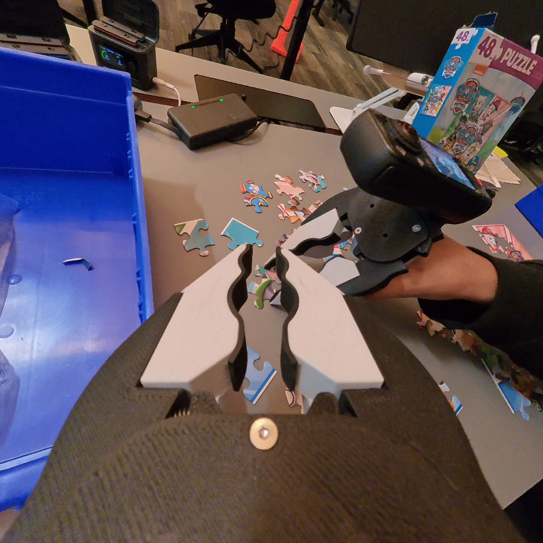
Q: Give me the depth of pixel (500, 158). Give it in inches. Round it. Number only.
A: 29
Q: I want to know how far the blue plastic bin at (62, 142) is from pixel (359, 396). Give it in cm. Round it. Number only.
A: 33
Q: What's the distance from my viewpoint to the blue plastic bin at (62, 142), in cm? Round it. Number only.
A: 23
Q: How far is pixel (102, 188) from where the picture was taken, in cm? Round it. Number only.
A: 26
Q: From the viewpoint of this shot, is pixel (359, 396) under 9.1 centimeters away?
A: Yes.
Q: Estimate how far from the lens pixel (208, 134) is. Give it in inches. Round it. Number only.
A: 13
